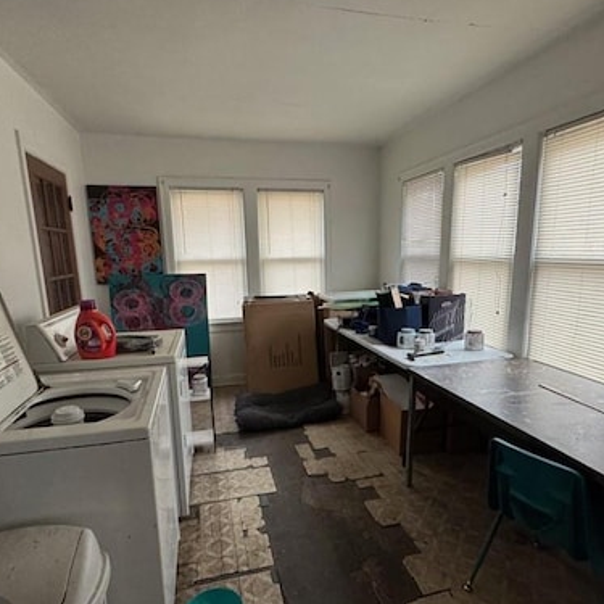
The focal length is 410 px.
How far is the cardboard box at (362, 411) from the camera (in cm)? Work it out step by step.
Endpoints: (367, 391), (367, 432)
Actual span ≈ 32.9 cm
Span in pixels = 432 − 391 = 41 px
Depth = focal length × actual span / span in pixels = 410 × 32.9 / 41 = 329.0 cm
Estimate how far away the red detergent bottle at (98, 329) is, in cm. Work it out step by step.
Endpoints: (91, 299), (91, 359)
Actual span ≈ 30.0 cm
Span in pixels = 359 − 299 = 60 px
Depth = focal length × actual span / span in pixels = 410 × 30.0 / 60 = 205.0 cm
